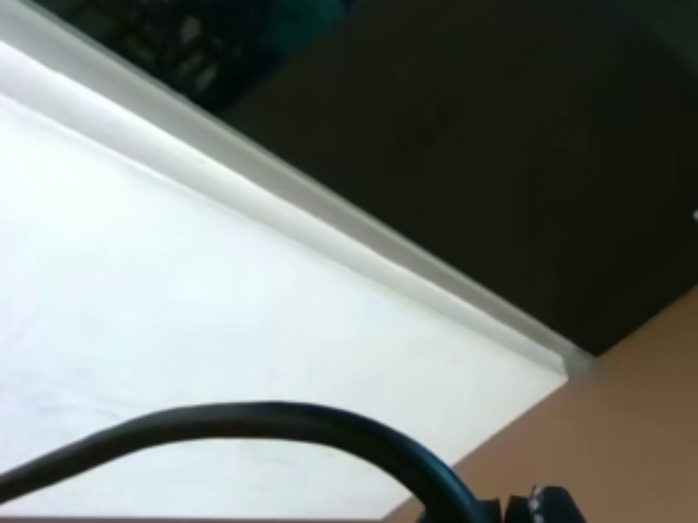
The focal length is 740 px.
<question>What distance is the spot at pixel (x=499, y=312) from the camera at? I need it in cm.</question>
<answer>82.9 centimeters.</answer>
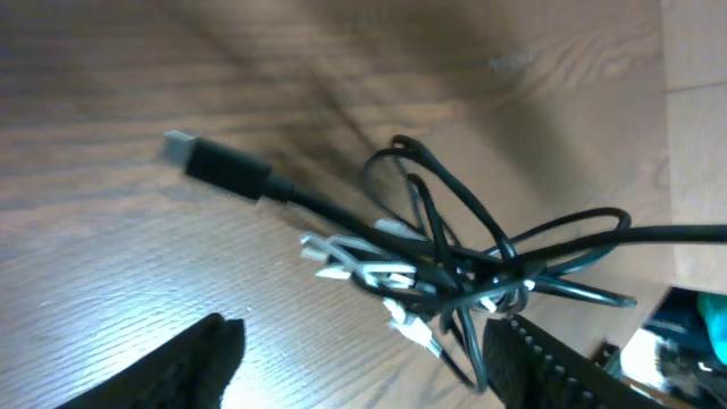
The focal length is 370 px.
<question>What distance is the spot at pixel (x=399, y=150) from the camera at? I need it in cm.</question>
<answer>28.8 centimeters.</answer>
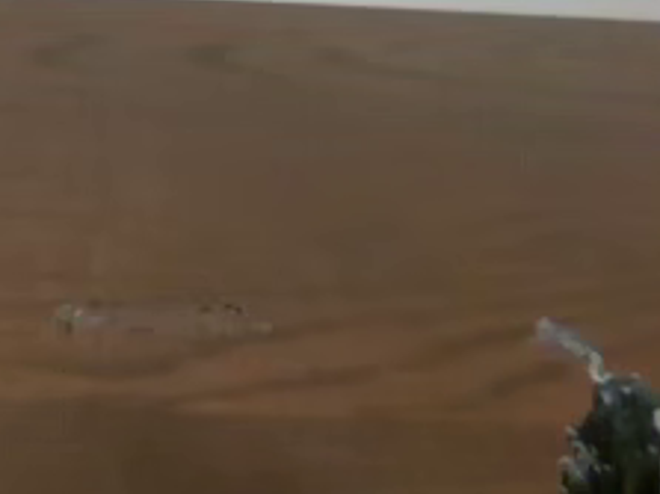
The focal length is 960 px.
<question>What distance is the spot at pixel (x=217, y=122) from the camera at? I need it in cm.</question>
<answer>48.8 centimeters.</answer>
